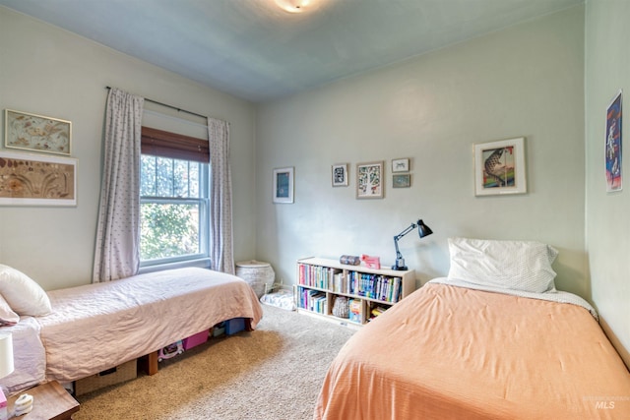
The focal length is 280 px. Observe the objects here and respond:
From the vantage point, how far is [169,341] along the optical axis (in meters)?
2.13

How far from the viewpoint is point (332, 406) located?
117 cm

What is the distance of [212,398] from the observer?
1.80 m

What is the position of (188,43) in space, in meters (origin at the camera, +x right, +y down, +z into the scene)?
(-1.18, -1.55, 2.63)

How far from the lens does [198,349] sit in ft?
8.05

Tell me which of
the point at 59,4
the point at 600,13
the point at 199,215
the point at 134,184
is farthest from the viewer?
the point at 199,215

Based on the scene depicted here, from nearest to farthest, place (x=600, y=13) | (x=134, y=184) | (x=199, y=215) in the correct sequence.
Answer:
(x=600, y=13) → (x=134, y=184) → (x=199, y=215)

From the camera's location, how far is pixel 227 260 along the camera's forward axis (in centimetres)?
369

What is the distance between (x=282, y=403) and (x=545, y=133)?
283 centimetres

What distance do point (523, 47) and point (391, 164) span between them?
1.45 m

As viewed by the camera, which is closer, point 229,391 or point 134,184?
point 229,391

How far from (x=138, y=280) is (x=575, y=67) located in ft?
13.5

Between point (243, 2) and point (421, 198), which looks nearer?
point (243, 2)

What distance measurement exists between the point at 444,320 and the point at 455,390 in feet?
2.20

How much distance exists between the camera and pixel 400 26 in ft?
7.80

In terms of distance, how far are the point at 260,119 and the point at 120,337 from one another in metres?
3.20

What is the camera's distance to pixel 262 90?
147 inches

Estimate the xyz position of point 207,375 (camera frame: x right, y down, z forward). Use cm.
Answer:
(-79, 121, 206)

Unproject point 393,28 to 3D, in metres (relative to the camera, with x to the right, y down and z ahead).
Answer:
(0.67, -1.55, 2.40)

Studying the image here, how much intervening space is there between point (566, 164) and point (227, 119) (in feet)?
12.0

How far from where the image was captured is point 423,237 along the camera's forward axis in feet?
9.08

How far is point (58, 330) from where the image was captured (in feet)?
5.42

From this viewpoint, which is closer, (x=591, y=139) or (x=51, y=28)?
(x=591, y=139)
